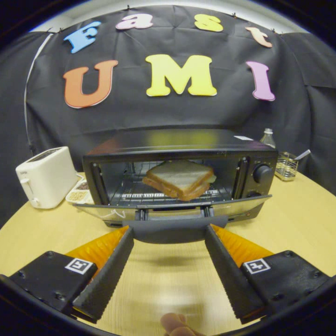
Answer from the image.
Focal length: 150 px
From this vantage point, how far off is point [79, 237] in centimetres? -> 24.7 centimeters
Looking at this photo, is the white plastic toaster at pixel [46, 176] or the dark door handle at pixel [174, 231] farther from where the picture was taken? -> the white plastic toaster
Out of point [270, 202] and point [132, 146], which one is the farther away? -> point [270, 202]
